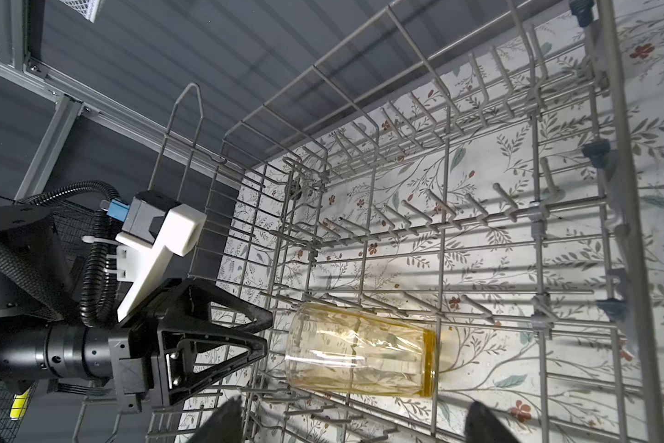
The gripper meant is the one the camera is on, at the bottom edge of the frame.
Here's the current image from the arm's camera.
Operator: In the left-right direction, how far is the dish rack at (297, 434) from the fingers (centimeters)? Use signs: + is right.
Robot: -8.2
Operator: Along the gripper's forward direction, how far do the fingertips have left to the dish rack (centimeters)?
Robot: 20.6
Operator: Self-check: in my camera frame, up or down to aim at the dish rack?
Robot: down
